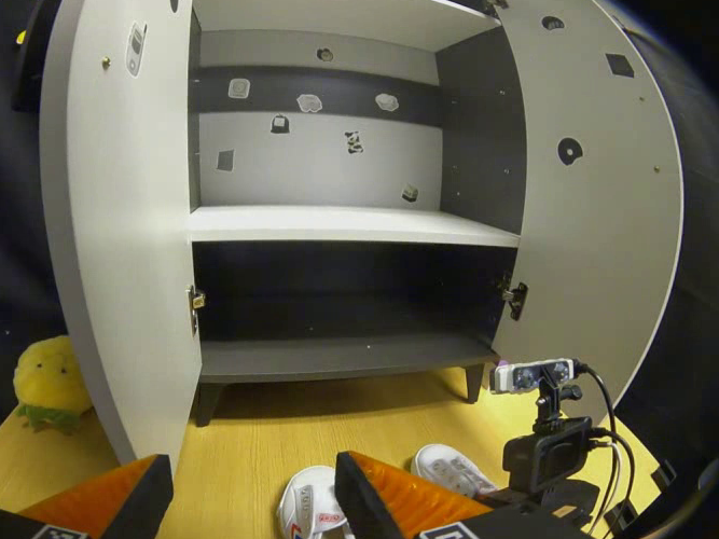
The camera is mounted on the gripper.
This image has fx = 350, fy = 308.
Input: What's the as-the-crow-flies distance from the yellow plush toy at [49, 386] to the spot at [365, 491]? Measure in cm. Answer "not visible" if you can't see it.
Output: 49.0
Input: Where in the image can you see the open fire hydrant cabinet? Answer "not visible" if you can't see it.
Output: not visible
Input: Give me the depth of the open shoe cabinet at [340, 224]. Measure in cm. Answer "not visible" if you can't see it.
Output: 41.4
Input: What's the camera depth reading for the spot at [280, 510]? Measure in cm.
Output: 28.8
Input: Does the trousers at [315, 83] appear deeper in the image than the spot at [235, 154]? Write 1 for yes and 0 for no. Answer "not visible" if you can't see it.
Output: not visible
